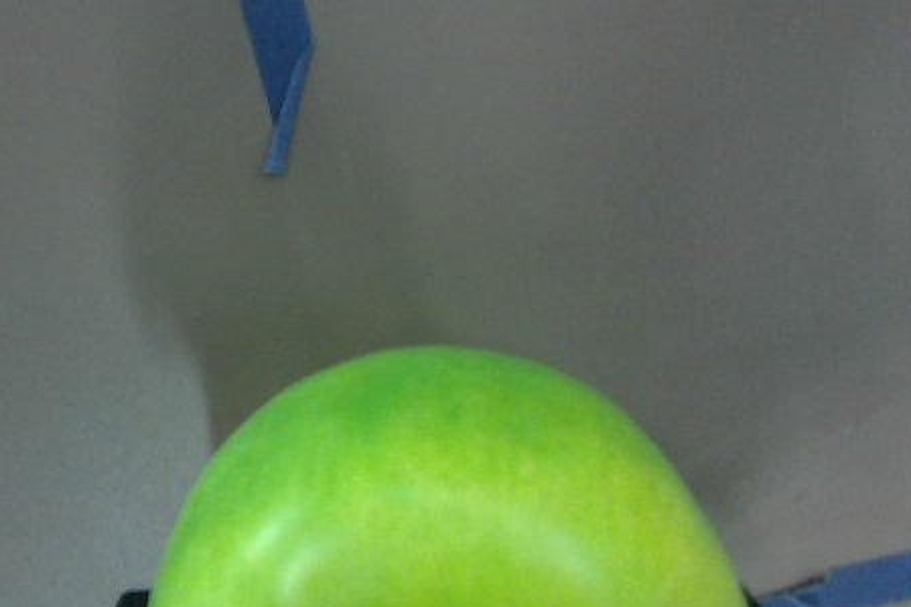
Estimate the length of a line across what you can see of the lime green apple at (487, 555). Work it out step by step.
Actual size ~ 8.1 cm
Edges: (167, 555), (725, 555)
Size in pixels = 725 - 167 = 558 px
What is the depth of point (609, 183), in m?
0.154
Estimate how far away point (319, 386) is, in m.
0.146
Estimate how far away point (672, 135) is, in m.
0.152
